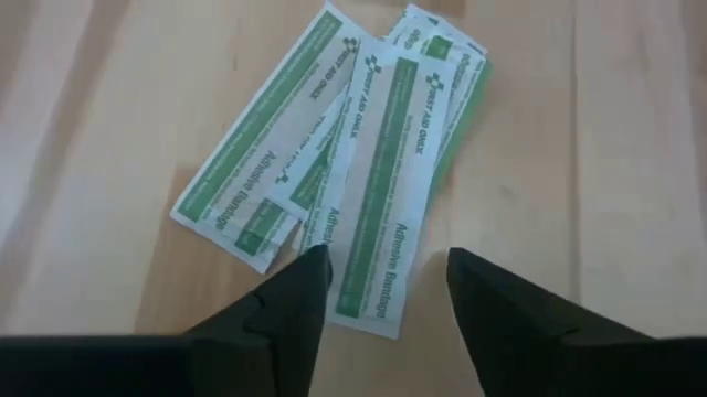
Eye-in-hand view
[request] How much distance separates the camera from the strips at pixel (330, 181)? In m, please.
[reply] 0.12 m
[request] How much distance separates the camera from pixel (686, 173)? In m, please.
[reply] 0.12 m
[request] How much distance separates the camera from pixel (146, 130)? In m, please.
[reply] 0.12 m
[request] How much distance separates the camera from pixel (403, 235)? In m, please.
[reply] 0.11 m
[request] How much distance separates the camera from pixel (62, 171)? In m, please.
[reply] 0.11 m
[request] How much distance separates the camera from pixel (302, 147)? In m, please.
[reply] 0.12 m
